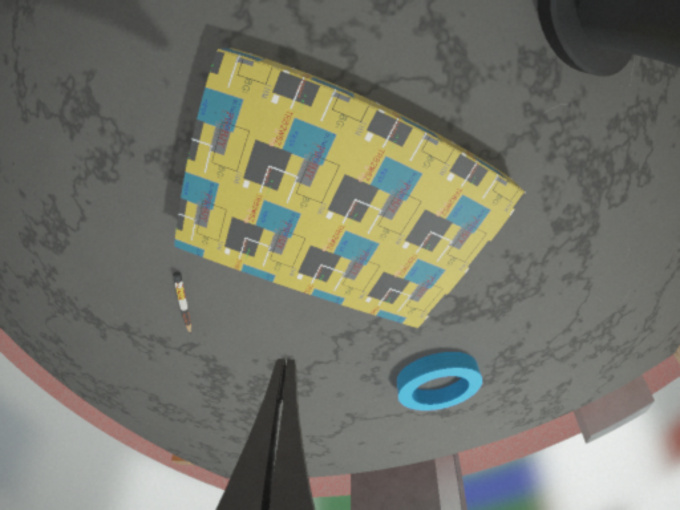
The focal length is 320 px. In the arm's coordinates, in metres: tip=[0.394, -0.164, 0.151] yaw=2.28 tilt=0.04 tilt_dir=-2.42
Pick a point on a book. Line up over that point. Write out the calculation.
Book: at (334, 191)
Where the gripper would land: (313, 201)
Error right in the image ~ 0.014 m
Error up in the image ~ 0.007 m
Image right, in the arm's axes = (cos(yaw), sin(yaw)) = (cos(2.28), sin(2.28)) = (-0.651, 0.759)
Image up, in the arm's axes = (-sin(yaw), cos(yaw)) = (-0.759, -0.651)
Move = error right * image right + error up * image up = 0.014 * (-0.651, 0.759) + 0.007 * (-0.759, -0.651) = (-0.014, 0.006) m
Goal = tip + move = (0.394, -0.164) + (-0.014, 0.006) = (0.380, -0.158) m
Distance to move = sqrt((-0.014)**2 + 0.006**2) = 0.015 m
Lined up before the move (within 0.02 m)? 0.015 < 0.02, so yes
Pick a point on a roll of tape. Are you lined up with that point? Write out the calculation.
Roll of tape: at (433, 369)
Where the gripper would land: (313, 201)
Error right in the image ~ 0.125 m
Error up in the image ~ -0.212 m
Image right, in the arm's axes = (cos(yaw), sin(yaw)) = (cos(2.28), sin(2.28)) = (-0.651, 0.759)
Image up, in the arm's axes = (-sin(yaw), cos(yaw)) = (-0.759, -0.651)
Move = error right * image right + error up * image up = 0.125 * (-0.651, 0.759) + (-0.212) * (-0.759, -0.651) = (0.080, 0.233) m
Goal = tip + move = (0.394, -0.164) + (0.080, 0.233) = (0.474, 0.069) m
Distance to move = sqrt(0.080**2 + 0.233**2) = 0.246 m
Lined up (within 0.02 m)? 0.246 >= 0.02, so no
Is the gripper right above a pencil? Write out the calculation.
Pencil: at (182, 299)
Where the gripper would land: (313, 201)
Error right in the image ~ -0.143 m
Error up in the image ~ -0.118 m
Image right, in the arm's axes = (cos(yaw), sin(yaw)) = (cos(2.28), sin(2.28)) = (-0.651, 0.759)
Image up, in the arm's axes = (-sin(yaw), cos(yaw)) = (-0.759, -0.651)
Move = error right * image right + error up * image up = -0.143 * (-0.651, 0.759) + (-0.118) * (-0.759, -0.651) = (0.183, -0.032) m
Goal = tip + move = (0.394, -0.164) + (0.183, -0.032) = (0.577, -0.196) m
Distance to move = sqrt(0.183**2 + (-0.032)**2) = 0.186 m
Lined up (within 0.02 m)? 0.186 >= 0.02, so no
